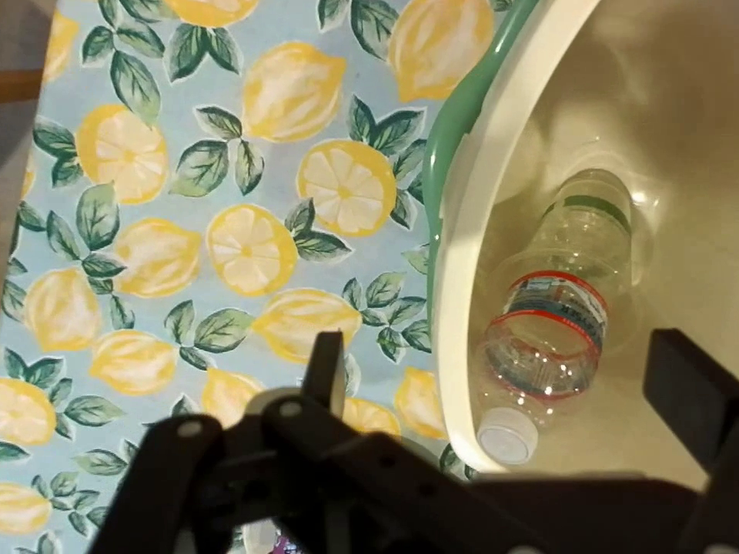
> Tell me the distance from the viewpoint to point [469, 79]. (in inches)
Around 13 inches.
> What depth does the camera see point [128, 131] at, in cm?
Around 46 centimetres.
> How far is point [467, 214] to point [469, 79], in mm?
Close to 135 millimetres.
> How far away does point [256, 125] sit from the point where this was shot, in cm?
45 centimetres, roughly.
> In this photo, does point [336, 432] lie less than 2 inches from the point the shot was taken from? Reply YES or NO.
NO
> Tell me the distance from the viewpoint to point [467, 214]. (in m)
Point [467, 214] sits about 0.24 metres away.
